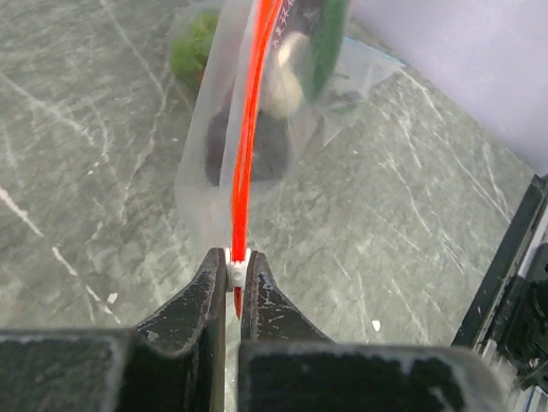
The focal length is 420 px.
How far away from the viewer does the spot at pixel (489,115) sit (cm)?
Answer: 69.5 cm.
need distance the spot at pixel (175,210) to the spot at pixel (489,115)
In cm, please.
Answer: 56.5 cm.
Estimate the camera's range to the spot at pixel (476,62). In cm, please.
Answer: 67.0 cm.
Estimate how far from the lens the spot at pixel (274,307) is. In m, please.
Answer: 0.096 m.
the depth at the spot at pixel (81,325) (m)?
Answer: 0.304 m.
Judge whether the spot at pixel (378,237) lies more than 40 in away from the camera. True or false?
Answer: False.
